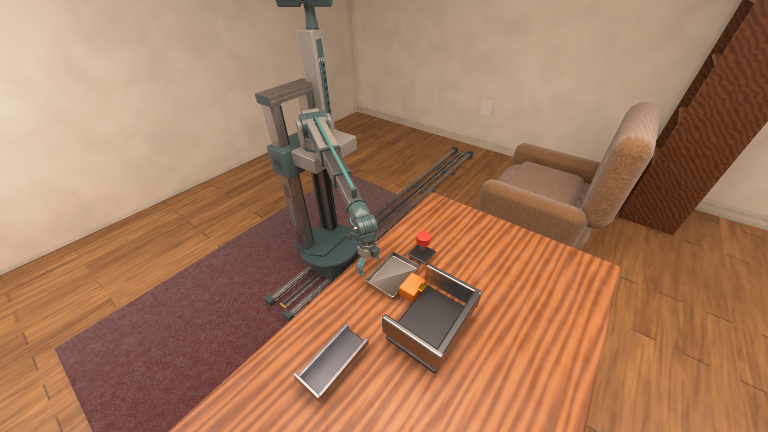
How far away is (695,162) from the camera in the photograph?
224.0 centimetres

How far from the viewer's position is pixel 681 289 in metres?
2.147

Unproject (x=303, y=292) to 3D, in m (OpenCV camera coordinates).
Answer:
(-0.575, 0.547, 2.140)

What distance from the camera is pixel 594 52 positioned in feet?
8.879

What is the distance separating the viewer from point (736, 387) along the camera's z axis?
1650mm

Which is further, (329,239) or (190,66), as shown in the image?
(190,66)

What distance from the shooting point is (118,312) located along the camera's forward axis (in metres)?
2.047

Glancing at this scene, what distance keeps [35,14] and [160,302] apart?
208.5 cm

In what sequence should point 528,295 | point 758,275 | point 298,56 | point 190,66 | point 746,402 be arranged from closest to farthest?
point 528,295, point 746,402, point 758,275, point 190,66, point 298,56

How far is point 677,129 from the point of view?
2207mm

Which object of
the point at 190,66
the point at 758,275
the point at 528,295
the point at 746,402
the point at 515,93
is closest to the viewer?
the point at 528,295

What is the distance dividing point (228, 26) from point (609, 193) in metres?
3.496

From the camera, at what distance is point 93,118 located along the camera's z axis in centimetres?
240.5

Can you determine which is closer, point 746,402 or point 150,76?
point 746,402

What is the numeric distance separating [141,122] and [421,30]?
3.073 meters

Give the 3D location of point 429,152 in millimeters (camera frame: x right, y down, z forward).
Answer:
(571, -797, 3760)

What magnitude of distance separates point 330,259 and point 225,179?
2.003 metres

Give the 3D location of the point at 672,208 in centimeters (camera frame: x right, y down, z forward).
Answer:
(238.3, -6.2, 247.5)

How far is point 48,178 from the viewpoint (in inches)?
91.83

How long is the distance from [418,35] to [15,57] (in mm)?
3477

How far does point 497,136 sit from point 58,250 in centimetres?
446.4

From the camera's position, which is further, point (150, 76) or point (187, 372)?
point (150, 76)

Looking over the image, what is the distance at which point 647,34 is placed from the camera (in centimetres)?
244.8
